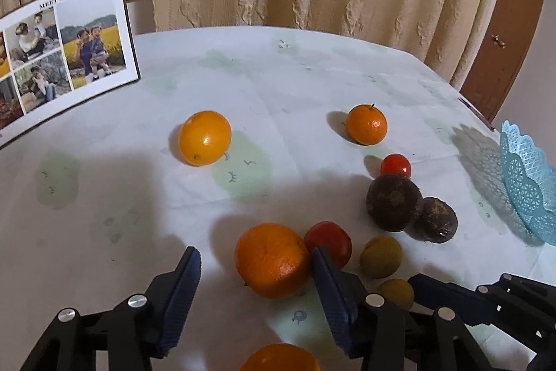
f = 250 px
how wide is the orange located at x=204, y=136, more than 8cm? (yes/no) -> No.
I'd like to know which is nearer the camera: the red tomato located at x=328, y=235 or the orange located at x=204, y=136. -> The red tomato.
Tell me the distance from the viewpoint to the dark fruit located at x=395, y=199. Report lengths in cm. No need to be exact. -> ~15cm.
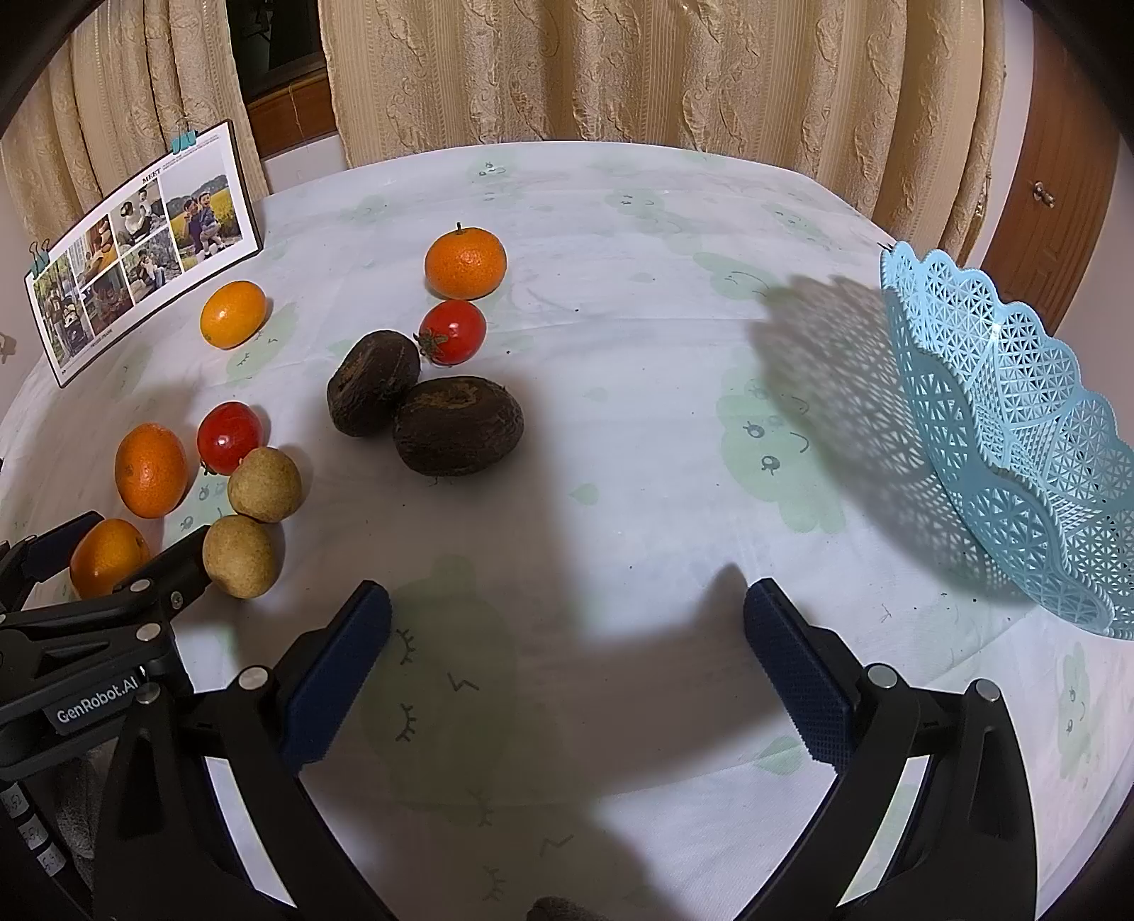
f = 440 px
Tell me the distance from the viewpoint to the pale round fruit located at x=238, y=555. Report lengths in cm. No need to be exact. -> ~10cm.
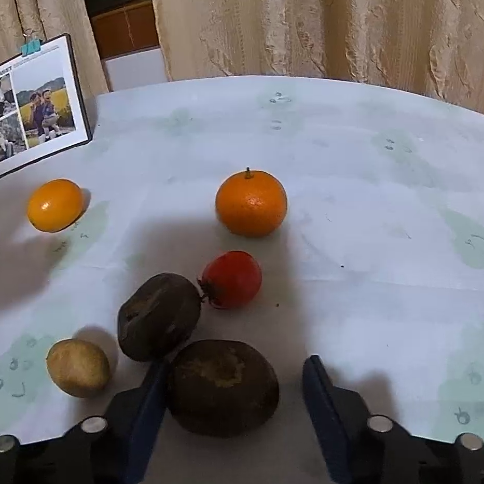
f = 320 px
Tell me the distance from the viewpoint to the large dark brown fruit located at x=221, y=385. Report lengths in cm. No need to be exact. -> ~10cm.
